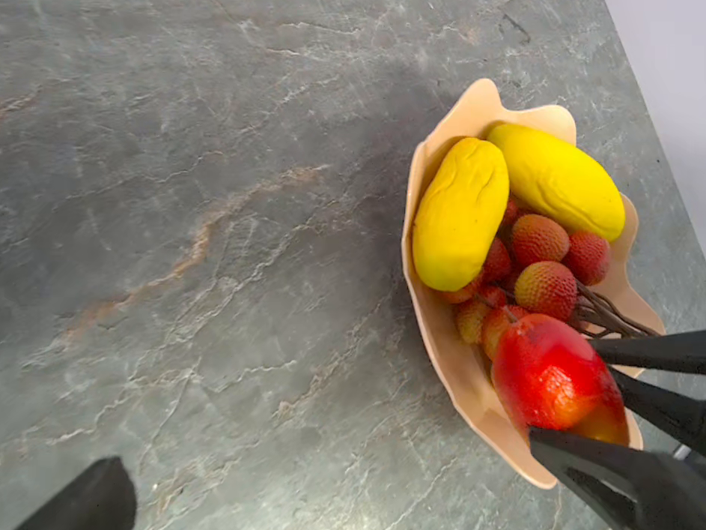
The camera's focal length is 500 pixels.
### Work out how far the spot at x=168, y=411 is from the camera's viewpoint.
0.261 m

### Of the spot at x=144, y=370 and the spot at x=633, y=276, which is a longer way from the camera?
the spot at x=633, y=276

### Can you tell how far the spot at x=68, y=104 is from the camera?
0.260 m

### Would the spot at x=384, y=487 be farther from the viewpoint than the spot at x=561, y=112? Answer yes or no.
no

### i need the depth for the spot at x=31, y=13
0.257 m

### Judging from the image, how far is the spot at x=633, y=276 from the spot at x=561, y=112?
0.220 m

